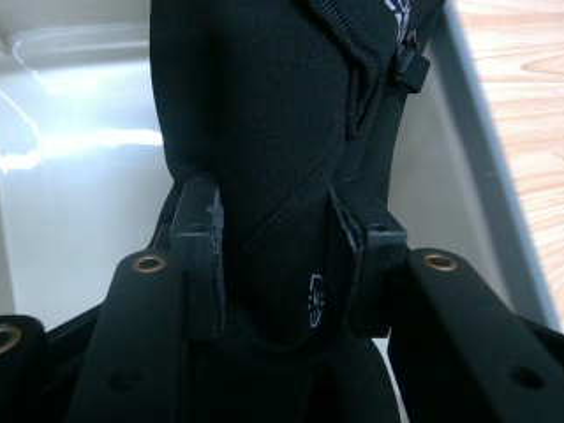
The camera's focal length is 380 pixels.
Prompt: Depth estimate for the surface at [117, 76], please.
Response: 19.2 cm.

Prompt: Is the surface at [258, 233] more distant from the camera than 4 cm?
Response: Yes.

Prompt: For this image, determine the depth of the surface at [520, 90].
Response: 27.8 cm.

